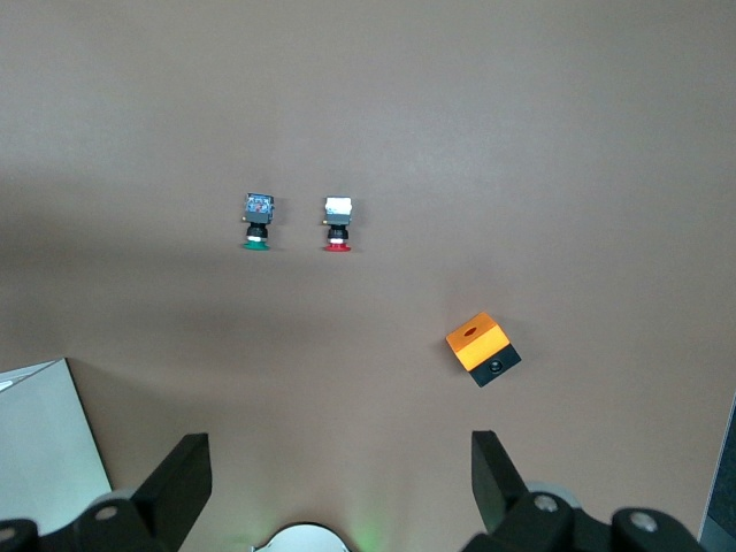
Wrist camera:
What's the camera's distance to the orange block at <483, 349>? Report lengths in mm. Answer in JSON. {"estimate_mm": 618}
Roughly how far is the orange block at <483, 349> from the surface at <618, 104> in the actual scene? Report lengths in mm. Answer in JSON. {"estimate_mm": 400}
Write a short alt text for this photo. A robot gripper's view of a plain grey-beige surface with a few small colourful parts spread across it.
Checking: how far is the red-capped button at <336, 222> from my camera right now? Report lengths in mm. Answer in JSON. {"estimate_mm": 629}
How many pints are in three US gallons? There are 24 US pints in three US gallons.
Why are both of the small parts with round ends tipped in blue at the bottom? They aren't; one is green and one is red.
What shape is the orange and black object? It is a boxy block with straight edges.
